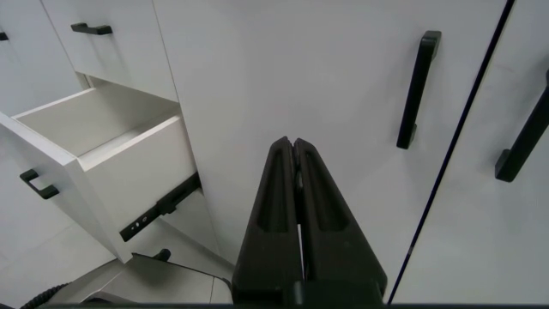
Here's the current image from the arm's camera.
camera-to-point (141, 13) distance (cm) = 40.3
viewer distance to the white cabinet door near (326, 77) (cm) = 29.0
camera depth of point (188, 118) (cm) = 47.8
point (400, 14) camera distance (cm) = 22.3
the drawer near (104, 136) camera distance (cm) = 70.3
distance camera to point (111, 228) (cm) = 45.2
